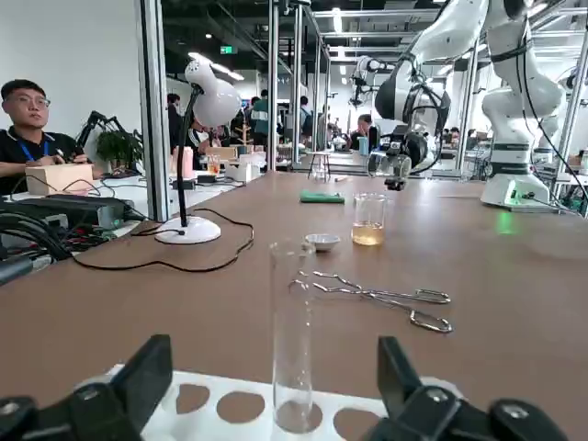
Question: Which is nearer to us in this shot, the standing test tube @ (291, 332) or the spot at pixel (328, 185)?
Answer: the standing test tube @ (291, 332)

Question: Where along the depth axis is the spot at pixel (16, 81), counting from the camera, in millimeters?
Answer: 1747 millimeters

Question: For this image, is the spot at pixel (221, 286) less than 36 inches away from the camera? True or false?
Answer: true

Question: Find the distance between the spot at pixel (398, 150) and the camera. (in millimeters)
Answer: 848 millimeters

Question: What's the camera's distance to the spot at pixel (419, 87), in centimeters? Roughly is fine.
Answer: 84 centimeters

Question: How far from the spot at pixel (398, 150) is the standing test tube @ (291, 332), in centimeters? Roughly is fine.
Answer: 77 centimeters

